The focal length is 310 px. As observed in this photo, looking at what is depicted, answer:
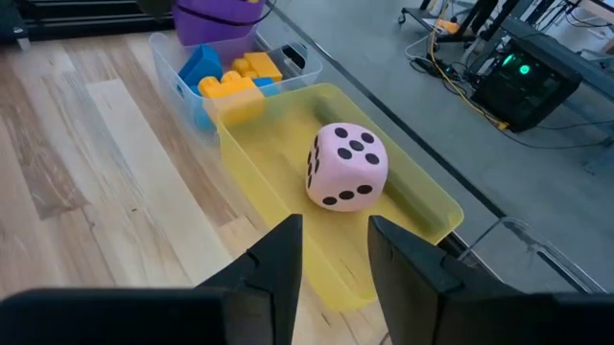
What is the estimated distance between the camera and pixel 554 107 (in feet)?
7.38

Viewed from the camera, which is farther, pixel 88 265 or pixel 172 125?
pixel 172 125

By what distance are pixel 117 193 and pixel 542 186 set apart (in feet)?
8.13

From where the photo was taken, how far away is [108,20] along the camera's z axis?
1.553 feet

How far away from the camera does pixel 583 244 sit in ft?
5.92

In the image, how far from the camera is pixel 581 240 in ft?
6.02

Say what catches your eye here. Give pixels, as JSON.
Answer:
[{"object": "clear tray", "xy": [169, 53]}]

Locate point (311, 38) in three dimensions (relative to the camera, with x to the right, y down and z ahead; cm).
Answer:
(3.7, -108.7, 250.0)

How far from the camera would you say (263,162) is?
0.41 m

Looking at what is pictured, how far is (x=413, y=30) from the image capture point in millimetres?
3114

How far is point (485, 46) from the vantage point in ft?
8.57

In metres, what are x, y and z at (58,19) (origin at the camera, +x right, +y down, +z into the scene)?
(-0.354, -0.220, 0.441)

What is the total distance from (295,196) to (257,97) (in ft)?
0.43

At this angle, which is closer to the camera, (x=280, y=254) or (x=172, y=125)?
(x=280, y=254)

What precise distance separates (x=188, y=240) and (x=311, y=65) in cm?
29.4

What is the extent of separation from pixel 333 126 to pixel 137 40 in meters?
0.36

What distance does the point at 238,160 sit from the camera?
0.34 metres

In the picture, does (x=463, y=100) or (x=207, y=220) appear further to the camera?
(x=463, y=100)
